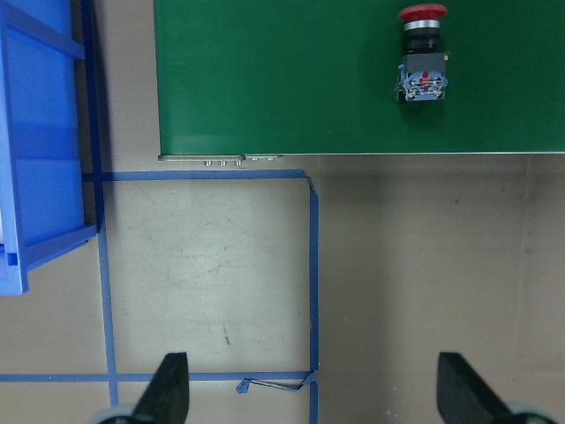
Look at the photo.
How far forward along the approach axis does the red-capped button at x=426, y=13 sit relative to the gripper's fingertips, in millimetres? 215 millimetres.
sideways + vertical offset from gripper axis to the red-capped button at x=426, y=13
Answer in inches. Right 4.2 inches / up 8.1 inches.
